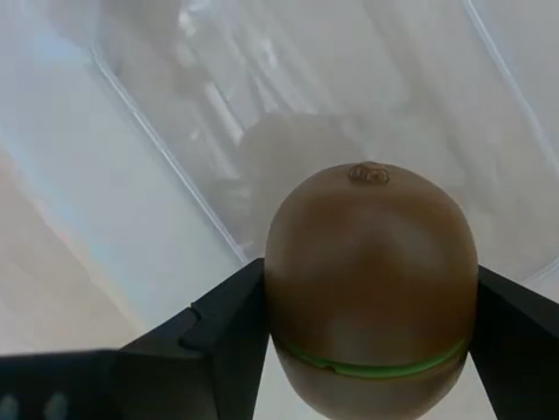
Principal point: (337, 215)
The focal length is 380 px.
Starting at the gripper's fingertips, how far do you go along each camera axis (x forward, y left, z up) to get to the tupperware? Answer in m as x, y, z. (0.031, -0.059, 0.033)
What is the position of the brown produce in m, measured from the camera along the axes x forward, y left, z up? (0.077, -0.007, -0.014)
